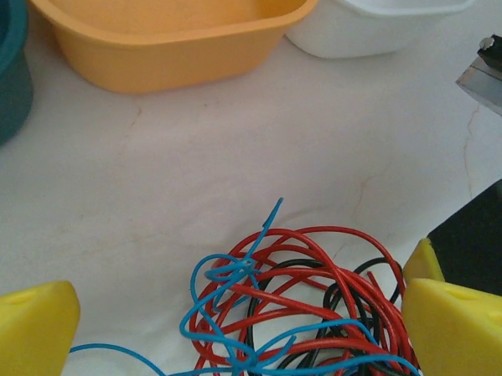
(1) Starting from the centre of the picture, which direction leads away from the orange tub at [131, 36], left or right?
[A] left
[B] right
Solution: [B] right
(2) Which side, left or right, should the arm veer to avoid clipping the orange tub at [131, 36]?
[A] left
[B] right
Solution: [B] right
